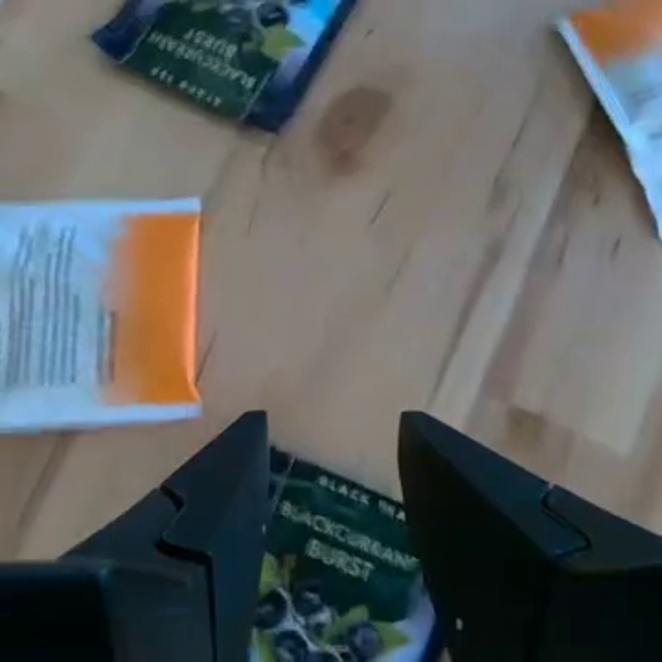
lateral and vertical end effector move to the dark tea sachet at pixel column 346, row 613: Right 0.4 cm; down 5.9 cm
the dark tea sachet at pixel column 346, row 613 approach depth from the gripper tips: 1.6 cm
